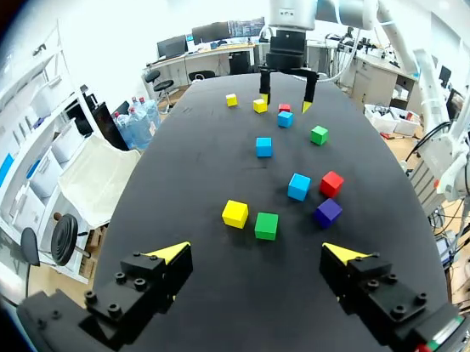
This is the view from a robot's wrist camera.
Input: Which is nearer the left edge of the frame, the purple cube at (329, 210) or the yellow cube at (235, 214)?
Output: The yellow cube
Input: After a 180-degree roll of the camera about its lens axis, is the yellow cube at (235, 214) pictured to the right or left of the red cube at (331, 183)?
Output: Right
